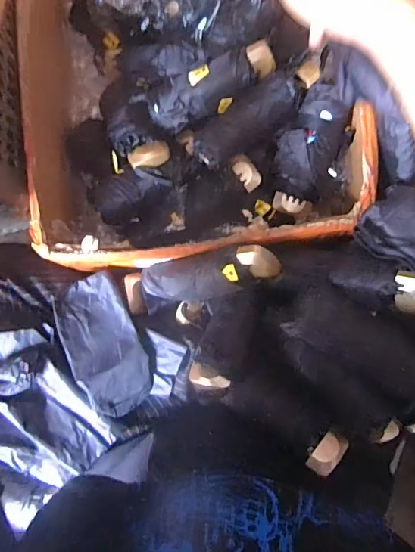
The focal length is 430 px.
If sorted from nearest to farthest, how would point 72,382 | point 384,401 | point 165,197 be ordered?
point 384,401
point 72,382
point 165,197

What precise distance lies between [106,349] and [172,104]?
0.316 meters

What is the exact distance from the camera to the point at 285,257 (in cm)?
46.6

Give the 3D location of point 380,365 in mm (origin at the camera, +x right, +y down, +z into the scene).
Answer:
(181, 94, 451)

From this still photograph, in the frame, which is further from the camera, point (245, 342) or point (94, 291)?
point (94, 291)

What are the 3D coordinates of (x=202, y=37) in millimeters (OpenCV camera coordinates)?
(-7, -328, 594)

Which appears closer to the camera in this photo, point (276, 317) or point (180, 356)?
point (276, 317)

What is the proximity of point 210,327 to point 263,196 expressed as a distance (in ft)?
0.717

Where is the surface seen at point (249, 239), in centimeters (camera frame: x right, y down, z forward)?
(4.6, -4.0, 47.6)

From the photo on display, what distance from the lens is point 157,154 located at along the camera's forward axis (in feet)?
1.804

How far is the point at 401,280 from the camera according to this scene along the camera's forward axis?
408mm

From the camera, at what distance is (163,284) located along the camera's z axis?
0.509 metres

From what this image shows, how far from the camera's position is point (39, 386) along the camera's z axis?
19.54 inches

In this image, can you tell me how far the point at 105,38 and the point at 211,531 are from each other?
621 mm

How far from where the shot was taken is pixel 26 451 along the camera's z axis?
504 mm

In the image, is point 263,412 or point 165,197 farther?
point 165,197

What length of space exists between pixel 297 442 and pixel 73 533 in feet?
0.815

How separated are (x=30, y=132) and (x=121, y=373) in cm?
30.1

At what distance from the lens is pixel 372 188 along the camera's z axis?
47.3cm

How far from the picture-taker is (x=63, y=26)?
64.7 cm

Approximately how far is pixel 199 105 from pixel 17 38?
0.721ft

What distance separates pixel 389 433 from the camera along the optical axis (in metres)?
0.447

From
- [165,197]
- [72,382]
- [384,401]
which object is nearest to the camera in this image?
[384,401]
